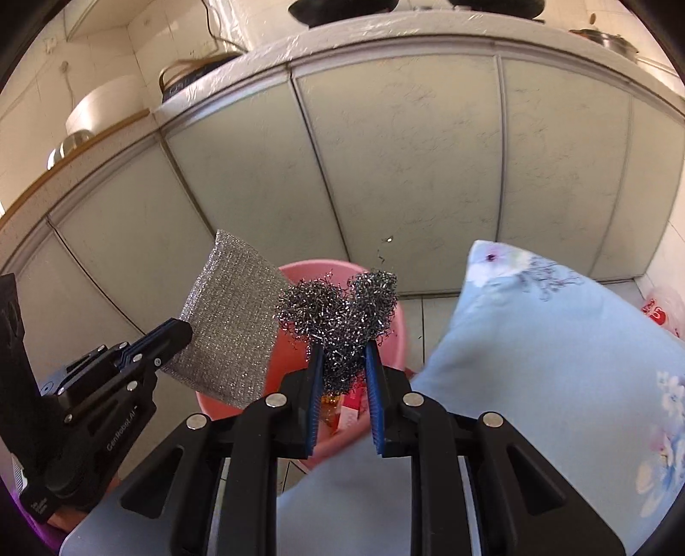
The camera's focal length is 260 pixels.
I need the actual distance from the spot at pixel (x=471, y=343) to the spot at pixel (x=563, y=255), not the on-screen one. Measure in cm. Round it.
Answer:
66 centimetres
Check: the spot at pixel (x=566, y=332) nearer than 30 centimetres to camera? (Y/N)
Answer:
Y
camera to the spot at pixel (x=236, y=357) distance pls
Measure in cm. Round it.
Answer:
18 centimetres
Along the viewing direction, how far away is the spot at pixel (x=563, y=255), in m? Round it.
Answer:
0.56 metres
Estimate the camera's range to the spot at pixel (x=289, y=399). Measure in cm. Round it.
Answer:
8 centimetres
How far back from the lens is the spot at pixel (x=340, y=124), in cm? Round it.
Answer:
45 centimetres
